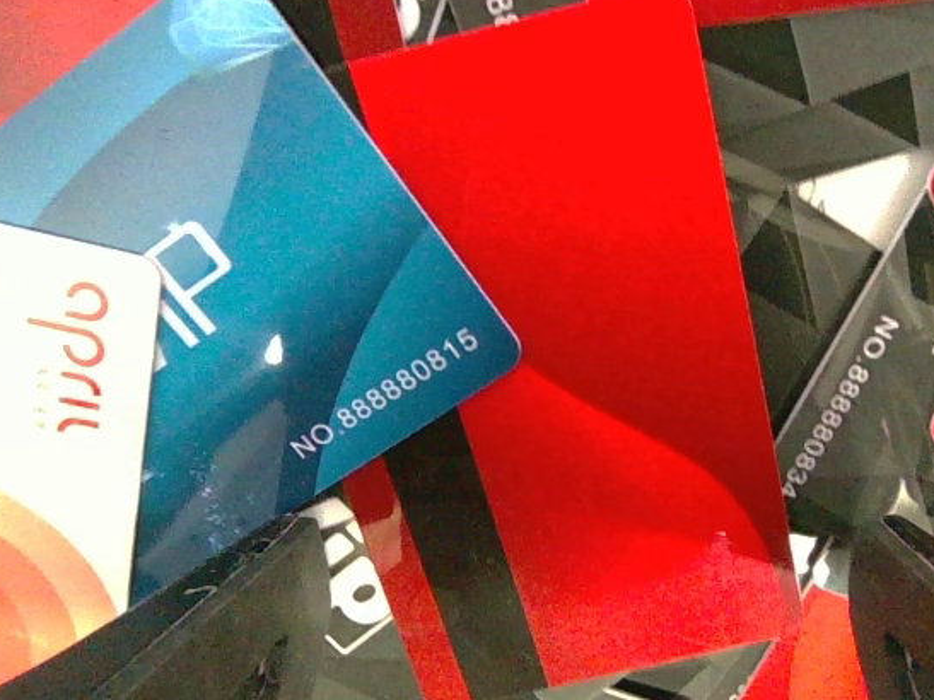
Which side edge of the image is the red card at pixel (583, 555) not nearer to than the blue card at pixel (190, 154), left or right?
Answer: Left
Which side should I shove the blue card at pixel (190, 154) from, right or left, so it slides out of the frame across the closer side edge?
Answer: Right
